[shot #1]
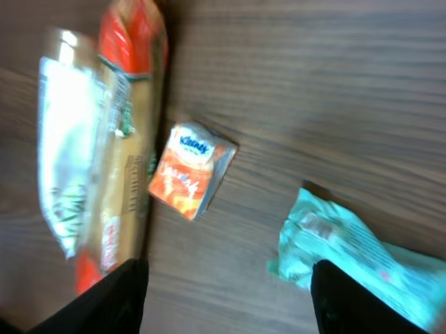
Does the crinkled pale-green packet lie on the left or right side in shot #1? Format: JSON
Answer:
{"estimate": "right"}
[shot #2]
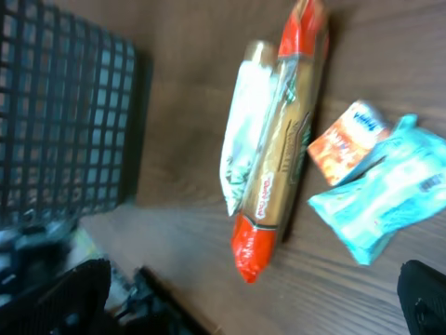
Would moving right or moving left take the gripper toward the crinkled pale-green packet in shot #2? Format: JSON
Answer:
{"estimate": "right"}
